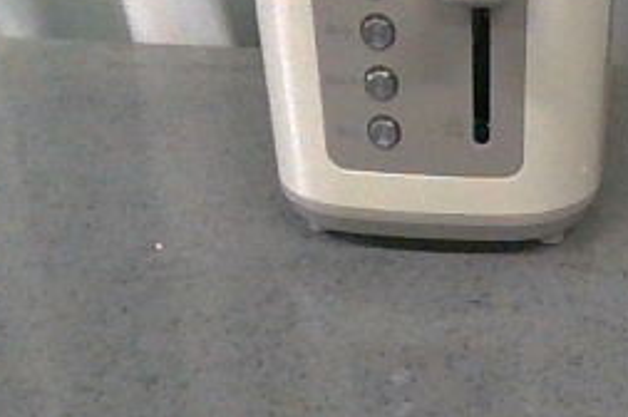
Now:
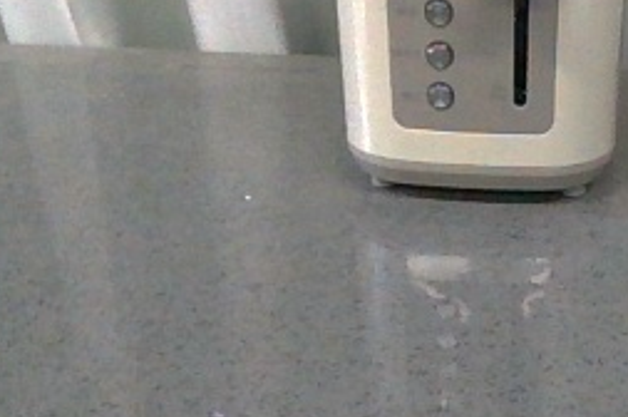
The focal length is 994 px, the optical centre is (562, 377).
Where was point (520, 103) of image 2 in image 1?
[481, 140]
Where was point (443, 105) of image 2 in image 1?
[387, 143]
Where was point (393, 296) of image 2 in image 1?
[321, 391]
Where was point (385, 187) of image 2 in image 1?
[325, 233]
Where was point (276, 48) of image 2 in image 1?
[218, 39]
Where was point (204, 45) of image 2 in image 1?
[137, 35]
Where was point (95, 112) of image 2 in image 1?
[0, 124]
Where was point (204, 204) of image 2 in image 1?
[108, 254]
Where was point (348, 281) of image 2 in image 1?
[268, 369]
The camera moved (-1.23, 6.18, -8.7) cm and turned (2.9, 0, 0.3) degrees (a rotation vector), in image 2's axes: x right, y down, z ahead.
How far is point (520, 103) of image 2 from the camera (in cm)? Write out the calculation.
Same point in image 1: (481, 140)
Lens distortion: small
Corrected for the turn = (481, 140) rotated by (-2.9, 0, -0.3) degrees = (481, 193)
Shift in y = 193 - 103 = 90 px
Pixels from centre = 193 - 377 = -184 px
Depth = (focal length * move down - pixels from centre * move ahead) / shift = (994 * 6.18 - (-184) * (-8.7)) / 90 = (6142.92 - 1600.8) / 90 = 4542.12 / 90 = 50.5 cm
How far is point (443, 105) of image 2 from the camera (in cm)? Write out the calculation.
Same point in image 1: (387, 143)
Lens distortion: small
Corrected for the turn = (387, 143) rotated by (-2.9, 0, -0.3) degrees = (388, 196)
Shift in y = 196 - 105 = 91 px
Pixels from centre = 196 - 377 = -181 px
Depth = (focal length * move down - pixels from centre * move ahead) / shift = (994 * 6.18 - (-181) * (-8.7)) / 91 = (6142.92 - 1574.7) / 91 = 4568.22 / 91 = 50.2 cm
